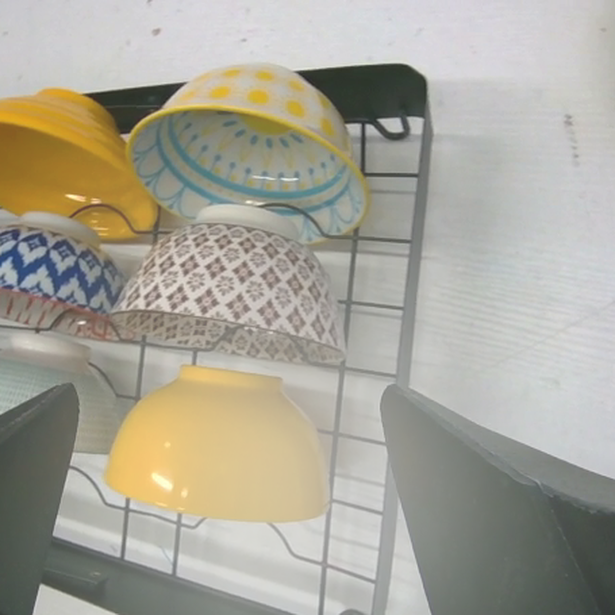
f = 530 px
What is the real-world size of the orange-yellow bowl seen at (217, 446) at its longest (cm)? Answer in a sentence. Tip to tip, the orange-yellow bowl seen at (217, 446) measures about 9.6 cm.
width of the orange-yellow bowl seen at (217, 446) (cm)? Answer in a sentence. For the orange-yellow bowl seen at (217, 446), the width is 6.5 cm.
